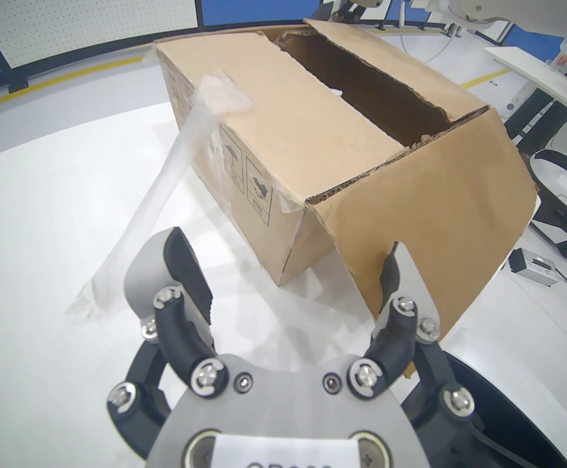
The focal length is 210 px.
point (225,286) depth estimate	248 mm.
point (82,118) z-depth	1219 mm.
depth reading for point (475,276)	160 mm.
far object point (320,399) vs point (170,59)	Point (170,59).
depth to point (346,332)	240 mm.
